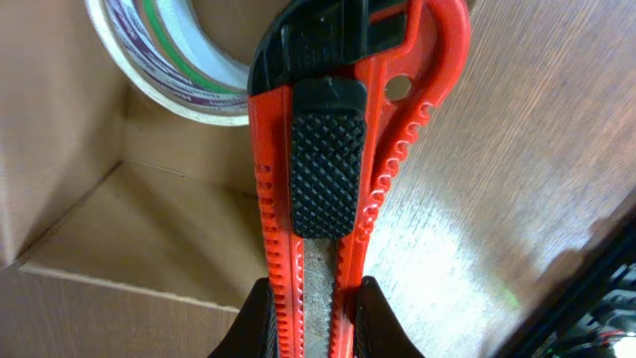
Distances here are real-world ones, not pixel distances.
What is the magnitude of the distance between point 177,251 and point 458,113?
0.20 m

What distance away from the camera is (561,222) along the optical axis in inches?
11.16

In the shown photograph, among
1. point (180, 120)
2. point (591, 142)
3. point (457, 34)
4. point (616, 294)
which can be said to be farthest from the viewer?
point (616, 294)

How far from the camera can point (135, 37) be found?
0.13m

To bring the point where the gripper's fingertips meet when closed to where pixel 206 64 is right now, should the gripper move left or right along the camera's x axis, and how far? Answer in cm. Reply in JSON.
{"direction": "left", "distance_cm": 5.5}

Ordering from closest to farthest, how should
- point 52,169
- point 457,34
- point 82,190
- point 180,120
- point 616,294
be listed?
1. point 457,34
2. point 52,169
3. point 82,190
4. point 180,120
5. point 616,294

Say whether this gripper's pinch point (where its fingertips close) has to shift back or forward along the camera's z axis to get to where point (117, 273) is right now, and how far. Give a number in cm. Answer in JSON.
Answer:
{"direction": "forward", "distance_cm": 6.5}

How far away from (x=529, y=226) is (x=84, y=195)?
340mm

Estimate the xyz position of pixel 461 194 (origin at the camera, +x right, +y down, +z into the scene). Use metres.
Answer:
(0.116, 0.012, 0.260)

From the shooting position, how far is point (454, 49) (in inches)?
2.50

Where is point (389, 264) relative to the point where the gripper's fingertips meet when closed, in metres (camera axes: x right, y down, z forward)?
(0.066, 0.044, 0.203)

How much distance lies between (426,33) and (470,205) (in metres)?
0.23

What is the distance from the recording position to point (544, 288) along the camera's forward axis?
1.084 feet

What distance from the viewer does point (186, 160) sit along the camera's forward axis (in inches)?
9.18

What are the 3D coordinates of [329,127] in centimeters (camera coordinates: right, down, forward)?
(0.2, -1.0, 6.2)

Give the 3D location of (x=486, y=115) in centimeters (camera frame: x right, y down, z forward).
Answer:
(11.8, -4.5, 22.5)

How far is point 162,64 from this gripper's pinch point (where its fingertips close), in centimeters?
11.8

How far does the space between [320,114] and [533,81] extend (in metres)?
0.22

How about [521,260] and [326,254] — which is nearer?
[326,254]

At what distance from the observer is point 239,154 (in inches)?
9.13

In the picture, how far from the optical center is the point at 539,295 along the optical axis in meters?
0.34

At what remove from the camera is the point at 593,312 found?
314 mm

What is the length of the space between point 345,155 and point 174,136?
19.2cm

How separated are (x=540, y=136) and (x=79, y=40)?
290mm

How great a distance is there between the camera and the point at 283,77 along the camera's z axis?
62 mm

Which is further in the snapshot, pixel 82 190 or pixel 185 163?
pixel 185 163

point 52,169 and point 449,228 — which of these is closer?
point 52,169
